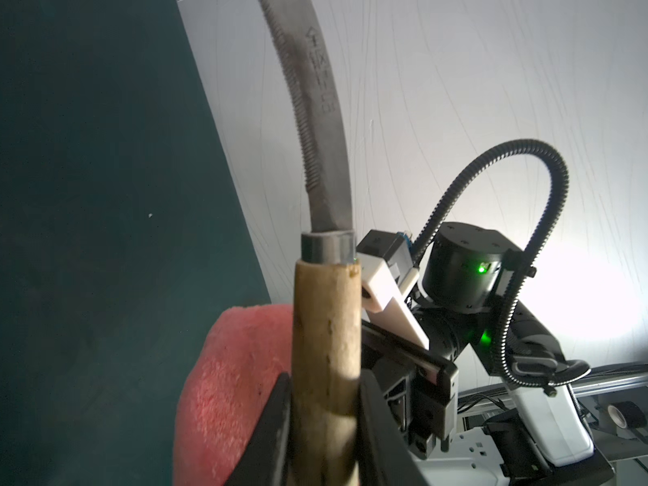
Q1. Which lies at the greater depth: the surface at x=408, y=77 or the small grey-bladed sickle at pixel x=321, y=105?
A1. It's the surface at x=408, y=77.

Q2. Which lies at the greater depth: the surface at x=295, y=322 or the surface at x=22, y=290?
A2. It's the surface at x=22, y=290.

Q3. Which lies at the greater depth: the surface at x=231, y=119 or the surface at x=382, y=259?
A3. It's the surface at x=231, y=119.

Q4. Which lies at the greater depth: the surface at x=2, y=93 or the surface at x=100, y=176?
A4. It's the surface at x=100, y=176.

Q5. Distance between the small grey-bladed sickle at pixel x=321, y=105 and the surface at x=22, y=290 please
A5. Straight line: 220 millimetres.

